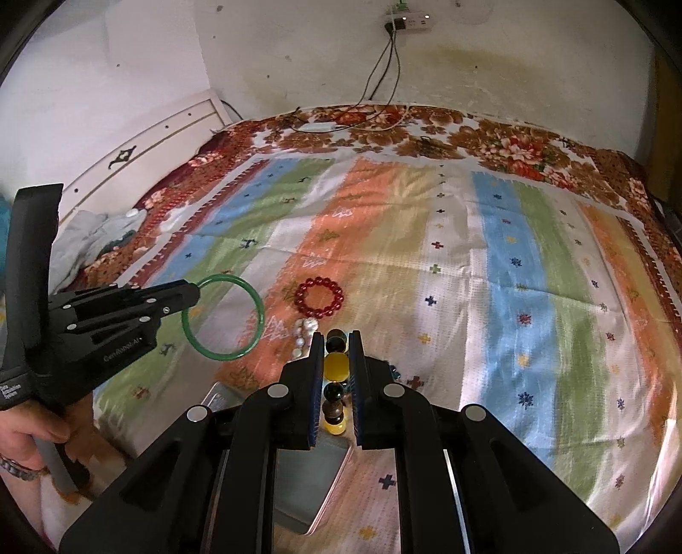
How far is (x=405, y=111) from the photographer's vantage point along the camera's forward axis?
0.82 m

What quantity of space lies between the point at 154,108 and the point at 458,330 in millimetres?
1311

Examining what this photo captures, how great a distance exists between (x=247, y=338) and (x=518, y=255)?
44.4cm

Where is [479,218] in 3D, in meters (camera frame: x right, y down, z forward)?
(0.266, -0.116, 0.443)

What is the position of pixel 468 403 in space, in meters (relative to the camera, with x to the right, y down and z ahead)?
(0.137, 0.133, 0.234)

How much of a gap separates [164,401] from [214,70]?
142.1cm

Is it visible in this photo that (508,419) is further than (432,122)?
No

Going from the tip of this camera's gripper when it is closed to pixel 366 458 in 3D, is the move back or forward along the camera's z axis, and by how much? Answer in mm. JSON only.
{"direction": "forward", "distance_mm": 82}

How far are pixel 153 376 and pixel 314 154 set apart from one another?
718 mm

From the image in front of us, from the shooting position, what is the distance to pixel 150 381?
0.28 metres

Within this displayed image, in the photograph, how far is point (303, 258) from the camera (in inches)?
16.88

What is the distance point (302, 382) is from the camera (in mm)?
85

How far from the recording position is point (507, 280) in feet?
1.11

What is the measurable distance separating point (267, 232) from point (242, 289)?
0.14 m

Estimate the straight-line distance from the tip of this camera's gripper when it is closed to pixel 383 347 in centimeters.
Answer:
18.5

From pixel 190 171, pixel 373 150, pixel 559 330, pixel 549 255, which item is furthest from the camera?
pixel 190 171

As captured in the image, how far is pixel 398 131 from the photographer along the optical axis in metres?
0.77

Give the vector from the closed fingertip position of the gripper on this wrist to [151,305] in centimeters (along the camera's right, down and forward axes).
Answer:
(-12.1, -2.0, 0.5)

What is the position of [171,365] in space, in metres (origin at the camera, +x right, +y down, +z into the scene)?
(-0.236, 0.121, 0.296)

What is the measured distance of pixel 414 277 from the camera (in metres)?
0.36

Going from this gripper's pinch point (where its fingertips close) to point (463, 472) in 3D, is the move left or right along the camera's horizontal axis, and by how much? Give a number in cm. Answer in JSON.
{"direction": "right", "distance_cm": 3.3}

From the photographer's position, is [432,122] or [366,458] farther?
[432,122]

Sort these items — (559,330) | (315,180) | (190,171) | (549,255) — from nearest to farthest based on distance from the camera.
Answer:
(559,330) < (549,255) < (315,180) < (190,171)

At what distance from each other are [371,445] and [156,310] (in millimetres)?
148

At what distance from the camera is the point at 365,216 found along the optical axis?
48.7 centimetres

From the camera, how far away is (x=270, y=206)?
557 millimetres

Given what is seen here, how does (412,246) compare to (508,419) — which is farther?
(412,246)
